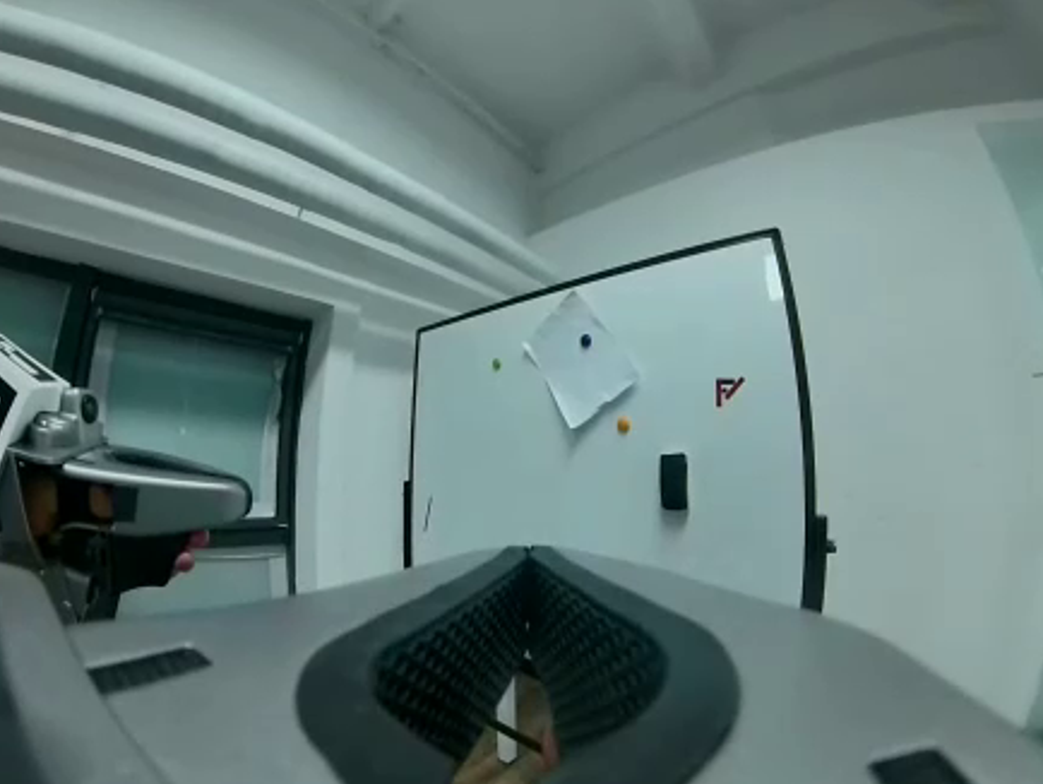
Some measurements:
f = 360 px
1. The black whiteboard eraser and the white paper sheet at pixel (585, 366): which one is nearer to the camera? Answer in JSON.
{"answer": "black whiteboard eraser"}
